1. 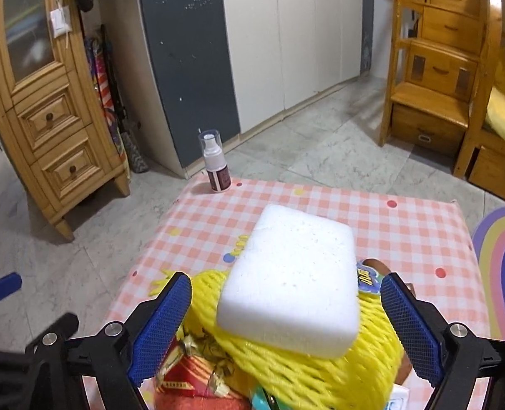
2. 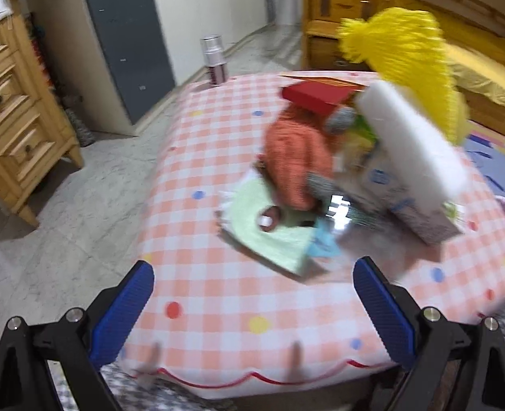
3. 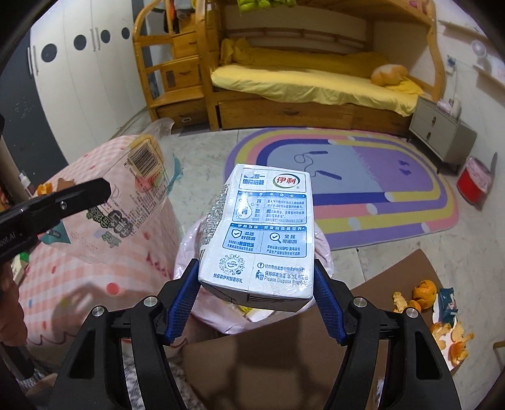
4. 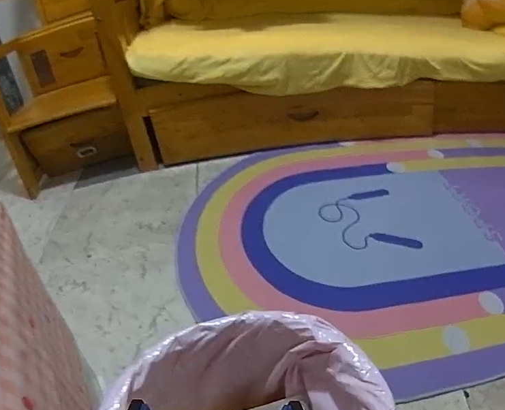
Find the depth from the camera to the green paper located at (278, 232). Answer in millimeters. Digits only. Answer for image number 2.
211
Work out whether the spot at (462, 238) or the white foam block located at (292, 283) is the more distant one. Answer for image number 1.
spot at (462, 238)
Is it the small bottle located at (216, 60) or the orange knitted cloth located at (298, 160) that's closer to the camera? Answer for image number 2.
orange knitted cloth
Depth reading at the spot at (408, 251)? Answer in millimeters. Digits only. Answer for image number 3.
587
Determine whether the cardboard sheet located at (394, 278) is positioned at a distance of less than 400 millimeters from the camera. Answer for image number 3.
Yes
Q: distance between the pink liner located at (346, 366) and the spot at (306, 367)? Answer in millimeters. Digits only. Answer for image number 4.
66
